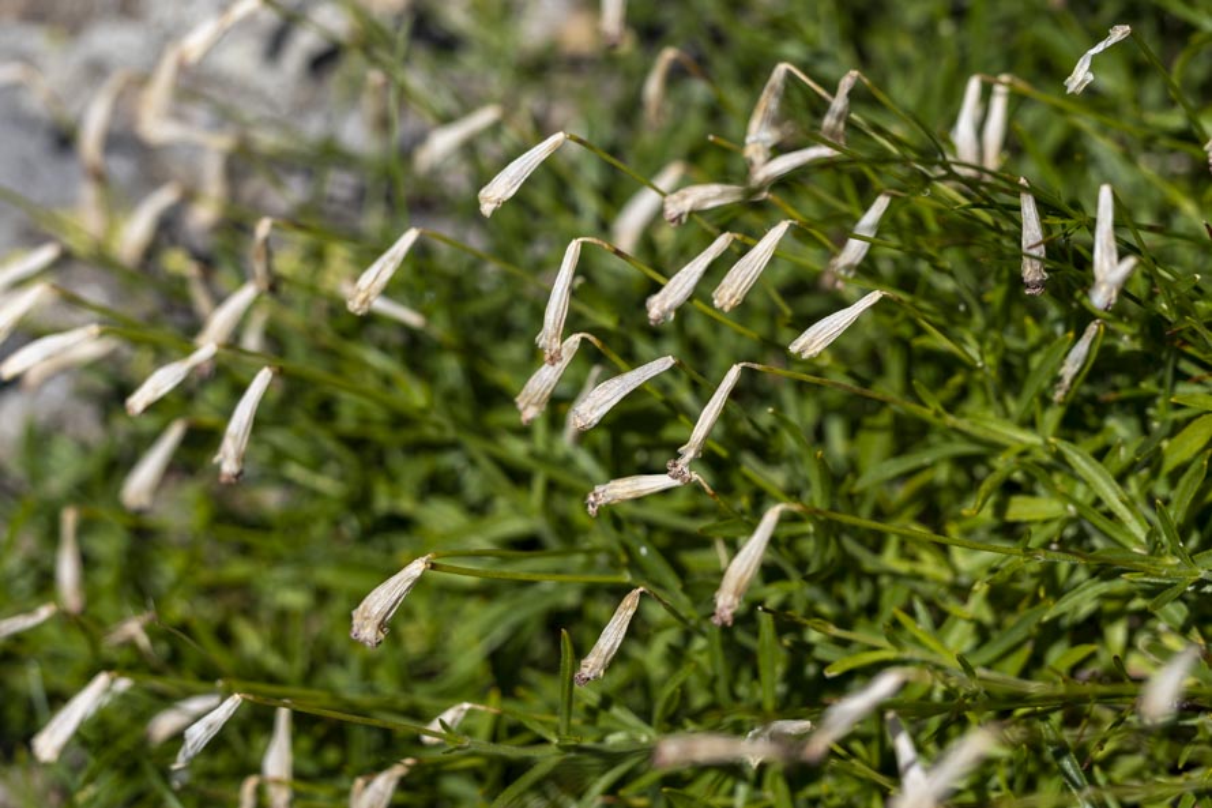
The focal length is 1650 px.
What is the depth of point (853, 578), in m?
0.281
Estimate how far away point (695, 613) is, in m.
0.272
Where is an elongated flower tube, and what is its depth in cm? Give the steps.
Location: (744, 567)
Opposite edges: (715, 623), (778, 504)
Size in the image = sqrt((778 - 715)**2 + (623 - 504)**2) = 135 px
Real size ~ 1.8 cm
Distance = focal length * real size / size in the image = 1650 * 1.8 / 135 = 22.0 cm
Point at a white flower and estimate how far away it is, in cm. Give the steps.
Location: (241, 428)
Opposite edges: (221, 481), (266, 367)
Size in the image = sqrt((266 - 221)**2 + (481 - 367)**2) = 123 px
Real size ~ 2.0 cm
Distance = focal length * real size / size in the image = 1650 * 2.0 / 123 = 26.8 cm
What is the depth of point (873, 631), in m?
0.277
